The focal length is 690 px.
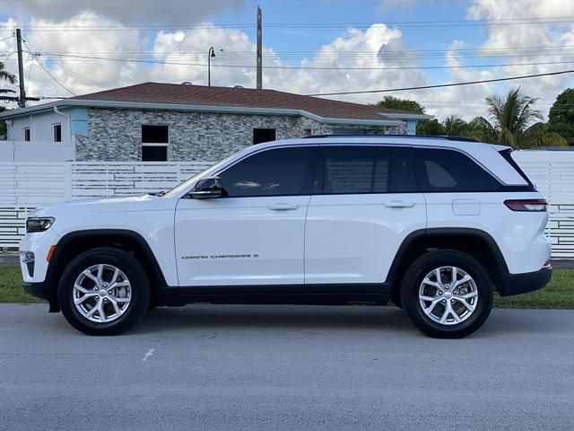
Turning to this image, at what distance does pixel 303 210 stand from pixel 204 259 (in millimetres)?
1095

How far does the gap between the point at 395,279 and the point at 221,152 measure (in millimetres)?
15280

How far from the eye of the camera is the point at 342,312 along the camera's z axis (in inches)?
332

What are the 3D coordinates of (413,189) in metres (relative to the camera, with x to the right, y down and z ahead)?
(1.26, -0.26, 6.89)

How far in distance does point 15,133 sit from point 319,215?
21.2 meters

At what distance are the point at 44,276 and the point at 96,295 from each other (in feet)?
1.78

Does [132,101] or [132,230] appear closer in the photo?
[132,230]

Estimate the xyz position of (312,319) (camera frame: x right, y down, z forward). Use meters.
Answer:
(0.30, 1.21, 8.04)

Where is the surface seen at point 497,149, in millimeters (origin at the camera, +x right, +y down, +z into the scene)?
(2163, -678, 7082)

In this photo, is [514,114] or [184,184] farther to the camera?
[514,114]

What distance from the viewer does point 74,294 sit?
268 inches

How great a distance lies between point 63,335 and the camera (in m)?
7.06

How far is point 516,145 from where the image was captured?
3177 centimetres

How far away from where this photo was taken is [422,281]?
683 cm

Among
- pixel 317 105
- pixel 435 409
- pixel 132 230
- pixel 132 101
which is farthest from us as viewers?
pixel 317 105

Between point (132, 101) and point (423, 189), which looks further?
point (132, 101)

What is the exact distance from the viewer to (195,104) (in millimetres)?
21016

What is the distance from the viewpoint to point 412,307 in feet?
22.4

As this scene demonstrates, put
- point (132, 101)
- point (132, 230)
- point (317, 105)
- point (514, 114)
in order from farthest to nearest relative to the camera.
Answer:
1. point (514, 114)
2. point (317, 105)
3. point (132, 101)
4. point (132, 230)

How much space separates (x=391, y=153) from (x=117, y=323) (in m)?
3.24

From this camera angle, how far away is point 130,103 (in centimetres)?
2014

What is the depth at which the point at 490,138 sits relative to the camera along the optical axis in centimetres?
3247

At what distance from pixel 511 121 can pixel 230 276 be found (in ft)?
91.4
